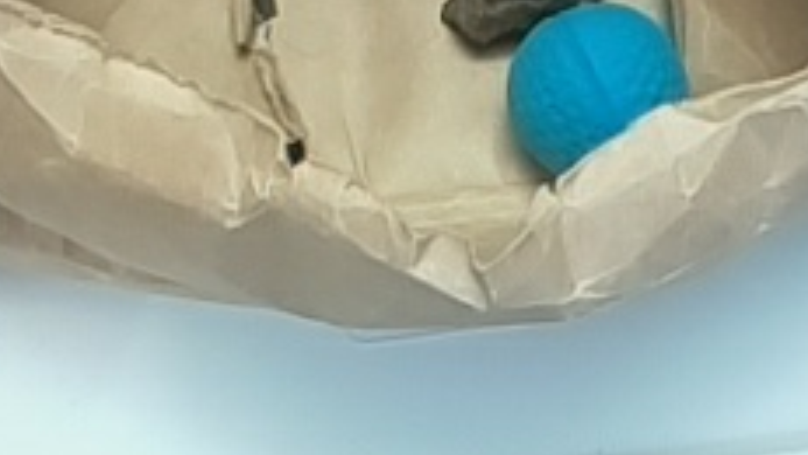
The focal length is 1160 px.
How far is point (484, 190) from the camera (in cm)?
28.3
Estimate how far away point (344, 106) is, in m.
0.285
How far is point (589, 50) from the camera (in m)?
0.249
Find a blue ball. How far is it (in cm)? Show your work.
Location: (589, 85)
Edges: (512, 124), (662, 28)
Apparent span = sqrt((662 - 512)^2 + (124 - 28)^2) = 178 px
Real span ≈ 3.9 cm
Distance from the camera = focal length * real span / apparent span = 1160 * 3.9 / 178 = 25.4 cm
